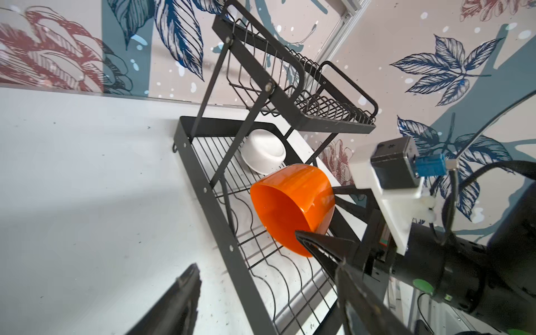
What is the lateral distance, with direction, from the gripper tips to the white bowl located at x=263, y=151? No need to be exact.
Relative to the jaws, the side-to-side position of the white bowl located at x=263, y=151 is 3 mm to the left.

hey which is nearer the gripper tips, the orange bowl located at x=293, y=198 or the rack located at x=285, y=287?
When the orange bowl located at x=293, y=198 and the rack located at x=285, y=287 are compared by distance to the fingertips, the closer is the orange bowl.

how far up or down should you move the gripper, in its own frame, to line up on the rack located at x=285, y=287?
The up/down offset of the rack located at x=285, y=287 from the tool axis, in gripper coordinates, is 244 mm down.

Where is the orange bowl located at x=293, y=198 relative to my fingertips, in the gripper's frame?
In the tool frame, the offset from the fingertips to the orange bowl located at x=293, y=198 is 32 mm to the right, 42 mm down and 113 mm forward.

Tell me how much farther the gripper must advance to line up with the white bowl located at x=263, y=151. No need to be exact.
Looking down the gripper's axis, the fingertips are behind the white bowl located at x=263, y=151 by 332 mm.

